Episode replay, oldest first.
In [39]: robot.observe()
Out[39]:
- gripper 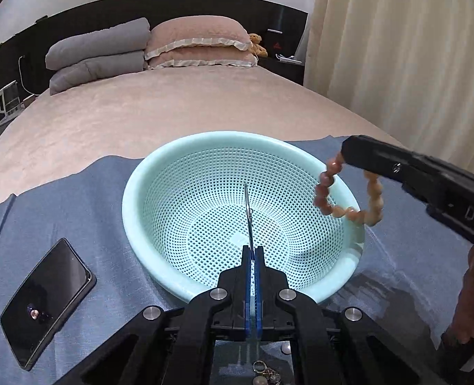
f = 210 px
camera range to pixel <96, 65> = 80.3 cm
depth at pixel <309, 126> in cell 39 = 50.0 cm
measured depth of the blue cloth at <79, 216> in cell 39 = 21.5 cm
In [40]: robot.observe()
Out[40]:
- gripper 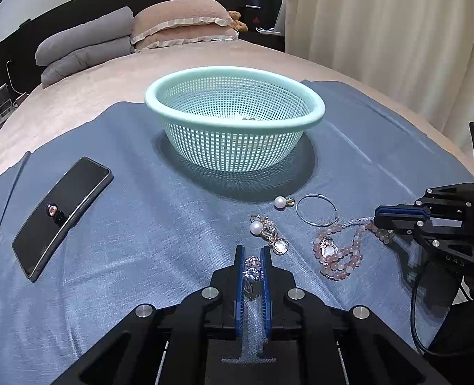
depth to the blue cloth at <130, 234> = 17.4 cm
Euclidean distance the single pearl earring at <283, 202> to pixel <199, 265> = 10.0 cm
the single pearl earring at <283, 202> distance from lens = 20.4 cm
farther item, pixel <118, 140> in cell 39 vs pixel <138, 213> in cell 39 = pixel <118, 140> in cell 39
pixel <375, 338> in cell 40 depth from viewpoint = 4.7 cm
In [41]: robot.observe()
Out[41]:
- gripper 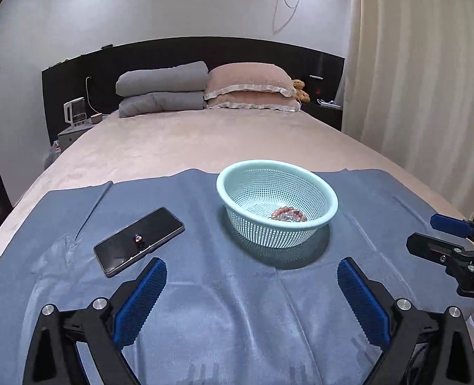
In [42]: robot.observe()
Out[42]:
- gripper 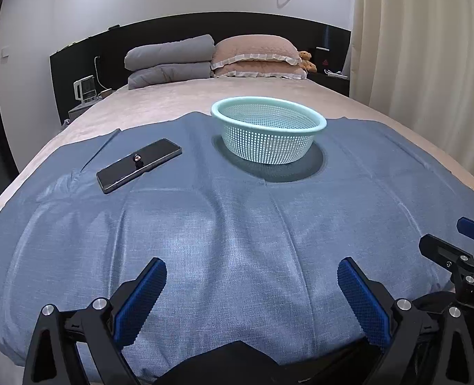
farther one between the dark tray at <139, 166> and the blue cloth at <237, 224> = the dark tray
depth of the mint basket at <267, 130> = 28.4 cm
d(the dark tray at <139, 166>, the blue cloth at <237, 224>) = 21.5 cm
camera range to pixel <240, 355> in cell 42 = 13.0 cm
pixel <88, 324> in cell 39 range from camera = 13.3 cm
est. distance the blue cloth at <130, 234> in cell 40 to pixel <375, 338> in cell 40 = 19.1 cm
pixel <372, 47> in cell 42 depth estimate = 112.1 cm
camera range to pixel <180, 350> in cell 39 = 4.9 cm
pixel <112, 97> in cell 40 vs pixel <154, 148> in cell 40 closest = pixel <154, 148> in cell 40
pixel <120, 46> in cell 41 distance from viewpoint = 128.1 cm
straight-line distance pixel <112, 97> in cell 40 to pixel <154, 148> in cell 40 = 29.9 cm
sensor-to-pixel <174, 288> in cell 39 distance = 10.6 cm
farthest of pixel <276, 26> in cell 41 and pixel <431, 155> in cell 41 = pixel <276, 26> in cell 41
